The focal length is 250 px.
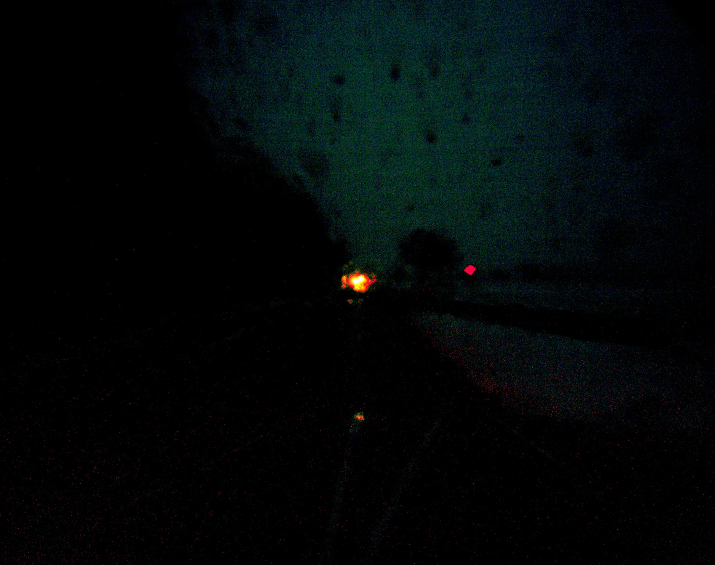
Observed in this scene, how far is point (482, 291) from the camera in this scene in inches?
885

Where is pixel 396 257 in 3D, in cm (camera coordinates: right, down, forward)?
(672, -498, 4479)

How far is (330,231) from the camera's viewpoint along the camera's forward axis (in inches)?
1872

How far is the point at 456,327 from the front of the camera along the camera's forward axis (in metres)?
7.83

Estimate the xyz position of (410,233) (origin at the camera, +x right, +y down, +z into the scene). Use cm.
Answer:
(819, -829, 4005)

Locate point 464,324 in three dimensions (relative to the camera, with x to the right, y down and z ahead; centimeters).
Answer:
(352, 131, 835)

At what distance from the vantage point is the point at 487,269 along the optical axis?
724 inches

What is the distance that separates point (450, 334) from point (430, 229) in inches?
1154

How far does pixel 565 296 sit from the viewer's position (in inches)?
613

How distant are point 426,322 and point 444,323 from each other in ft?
2.07

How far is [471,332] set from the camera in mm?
7045

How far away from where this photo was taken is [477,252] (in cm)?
1870

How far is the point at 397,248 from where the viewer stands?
46.4 meters

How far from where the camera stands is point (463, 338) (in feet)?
20.9
